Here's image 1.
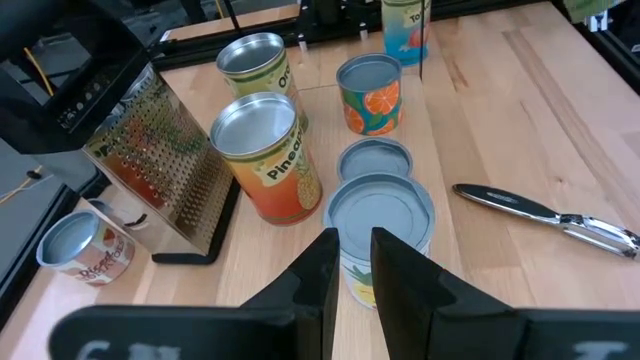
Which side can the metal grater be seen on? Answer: left
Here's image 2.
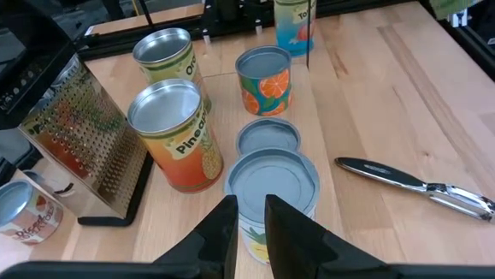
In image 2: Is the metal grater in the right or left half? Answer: left
